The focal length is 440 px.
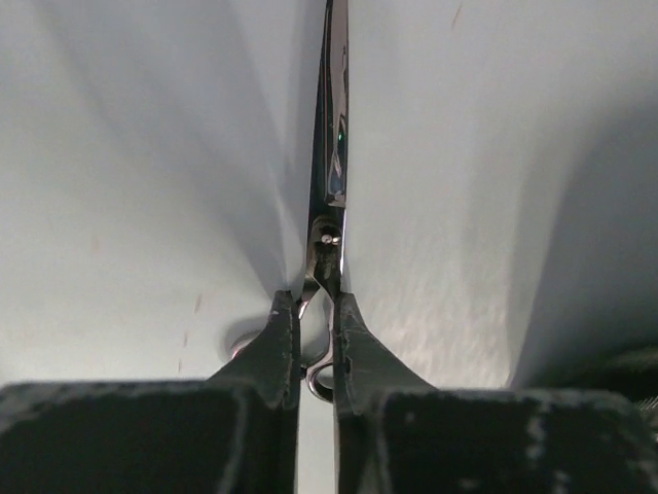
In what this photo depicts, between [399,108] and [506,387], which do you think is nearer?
[399,108]

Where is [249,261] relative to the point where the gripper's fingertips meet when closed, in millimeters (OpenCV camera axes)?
(-23, -14, -7)

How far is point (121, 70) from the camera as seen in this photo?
0.109 metres

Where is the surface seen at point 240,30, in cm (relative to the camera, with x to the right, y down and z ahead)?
(-2.1, -5.1, 10.4)

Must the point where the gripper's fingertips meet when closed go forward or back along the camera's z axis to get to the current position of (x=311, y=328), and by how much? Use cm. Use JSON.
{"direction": "back", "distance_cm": 4.1}

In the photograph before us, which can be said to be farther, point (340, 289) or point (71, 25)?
point (340, 289)

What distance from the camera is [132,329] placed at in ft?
0.519

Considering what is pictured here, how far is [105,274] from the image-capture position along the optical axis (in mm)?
144

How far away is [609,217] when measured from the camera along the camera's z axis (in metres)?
0.135

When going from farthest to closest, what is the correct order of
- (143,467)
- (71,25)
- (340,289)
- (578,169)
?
(340,289)
(578,169)
(71,25)
(143,467)

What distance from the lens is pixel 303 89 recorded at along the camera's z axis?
11.2cm

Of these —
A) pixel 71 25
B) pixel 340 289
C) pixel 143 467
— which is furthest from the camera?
pixel 340 289

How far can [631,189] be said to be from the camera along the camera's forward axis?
13.0cm

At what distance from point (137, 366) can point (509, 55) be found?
16.2cm

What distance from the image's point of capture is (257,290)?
0.149 metres

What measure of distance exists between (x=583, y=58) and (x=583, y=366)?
0.387 ft

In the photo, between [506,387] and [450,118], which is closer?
[450,118]

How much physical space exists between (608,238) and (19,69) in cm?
17.3

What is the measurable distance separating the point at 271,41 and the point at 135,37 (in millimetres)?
33

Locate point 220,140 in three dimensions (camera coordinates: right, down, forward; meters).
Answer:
(-0.029, -0.029, 0.119)

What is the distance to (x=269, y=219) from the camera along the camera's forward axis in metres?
0.133

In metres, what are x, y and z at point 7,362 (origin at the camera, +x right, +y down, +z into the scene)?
(-0.123, 0.044, 0.167)

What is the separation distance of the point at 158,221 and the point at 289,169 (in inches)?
1.71

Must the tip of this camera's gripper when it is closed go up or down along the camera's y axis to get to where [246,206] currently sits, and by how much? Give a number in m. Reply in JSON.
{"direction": "up", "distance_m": 0.031}

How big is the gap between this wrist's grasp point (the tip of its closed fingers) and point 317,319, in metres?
0.033

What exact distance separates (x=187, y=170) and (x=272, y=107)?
3.1 centimetres

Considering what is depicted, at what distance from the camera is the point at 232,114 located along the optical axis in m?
0.115
